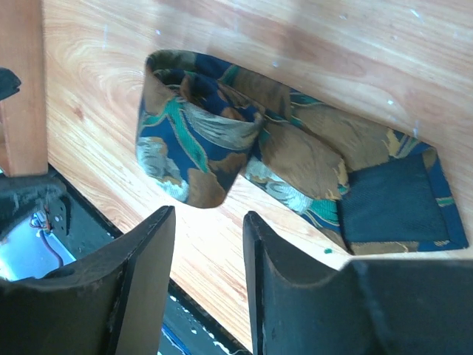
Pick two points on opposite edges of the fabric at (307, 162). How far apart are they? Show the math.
Actual size ≈ 17.7 cm
Edge pixels: (139, 112), (455, 206)
Apparent size = sqrt((455 - 139)^2 + (206 - 112)^2) = 330 px
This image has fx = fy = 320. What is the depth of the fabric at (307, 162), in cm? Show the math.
Depth = focal length * actual size / apparent size = 320 * 17.7 / 330 = 17.2 cm
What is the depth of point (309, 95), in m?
0.186
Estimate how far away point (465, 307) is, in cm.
3.1
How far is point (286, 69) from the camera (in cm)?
19.0
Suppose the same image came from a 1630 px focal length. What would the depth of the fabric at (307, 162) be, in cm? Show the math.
Depth = focal length * actual size / apparent size = 1630 * 17.7 / 330 = 87.4 cm
